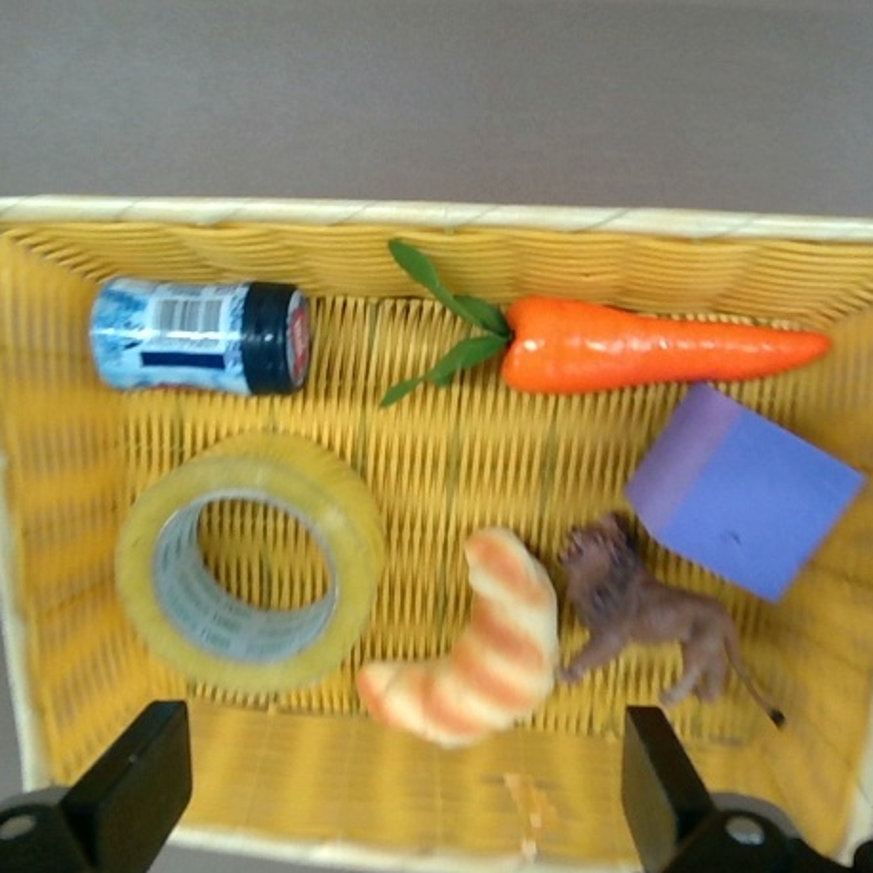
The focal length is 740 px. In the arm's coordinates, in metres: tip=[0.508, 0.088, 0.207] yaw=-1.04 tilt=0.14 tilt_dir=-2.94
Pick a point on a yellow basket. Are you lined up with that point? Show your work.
Yellow basket: at (458, 212)
Spot straight below the gripper: (452, 481)
Offset right in the picture ≈ 0.007 m
Offset up in the picture ≈ 0.117 m
Picture right, in the arm's axes = (cos(yaw), sin(yaw)) = (cos(-1.04), sin(-1.04)) = (0.506, -0.862)
Picture up, in the arm's axes = (-sin(yaw), cos(yaw)) = (0.862, 0.506)
Move = offset right × picture right + offset up × picture up = 0.007 × (0.506, -0.862) + 0.117 × (0.862, 0.506) = (0.104, 0.053) m
New position = tip + move = (0.508, 0.088) + (0.104, 0.053) = (0.612, 0.141) m
Distance to move = √(0.104² + 0.053²) = 0.117 m
Lined up (within 0.02 m)? 0.117 ≥ 0.02, so no
